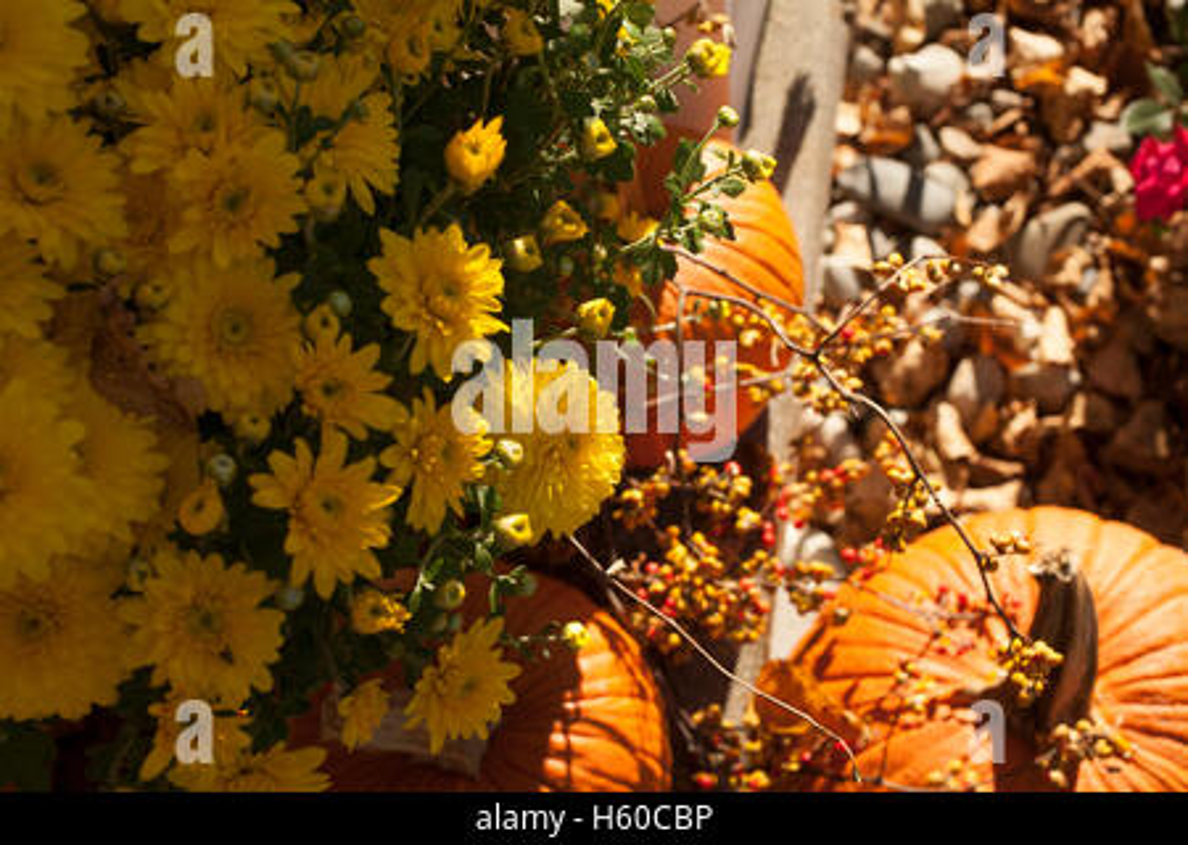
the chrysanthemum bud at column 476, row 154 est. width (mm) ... 20
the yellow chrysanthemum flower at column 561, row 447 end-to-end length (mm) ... 68
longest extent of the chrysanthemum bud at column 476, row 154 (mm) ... 29
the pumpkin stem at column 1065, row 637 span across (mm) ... 30
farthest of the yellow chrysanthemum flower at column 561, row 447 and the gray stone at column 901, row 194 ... gray stone
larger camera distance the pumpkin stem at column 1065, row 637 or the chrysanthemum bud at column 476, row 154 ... pumpkin stem
